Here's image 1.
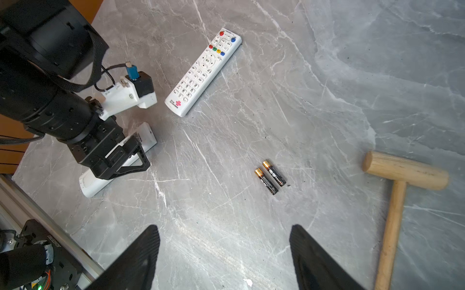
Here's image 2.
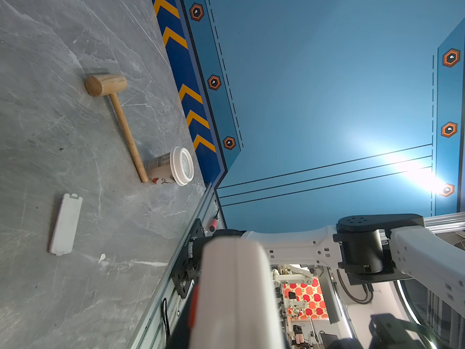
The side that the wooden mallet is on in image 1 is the right.
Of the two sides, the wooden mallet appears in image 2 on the left.
